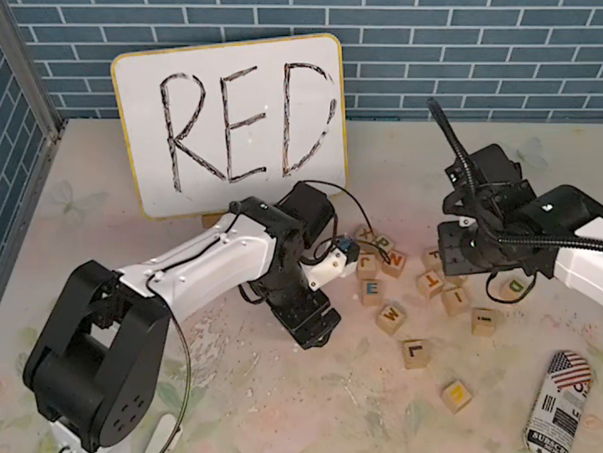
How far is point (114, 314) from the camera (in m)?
0.533
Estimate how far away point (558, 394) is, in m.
0.857
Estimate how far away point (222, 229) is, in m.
0.628
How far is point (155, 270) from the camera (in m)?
0.537
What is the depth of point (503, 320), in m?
0.968
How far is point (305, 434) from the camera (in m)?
0.855
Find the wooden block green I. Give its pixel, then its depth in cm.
(484, 319), 93.7 cm
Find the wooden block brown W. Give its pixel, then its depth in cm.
(390, 316), 93.7 cm
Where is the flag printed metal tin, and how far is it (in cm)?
(569, 378), 87.6 cm
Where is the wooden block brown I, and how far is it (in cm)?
(455, 300), 96.0 cm
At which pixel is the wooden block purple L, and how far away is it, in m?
(416, 353), 0.897 m
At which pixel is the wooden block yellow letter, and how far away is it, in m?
(455, 396), 0.858 m
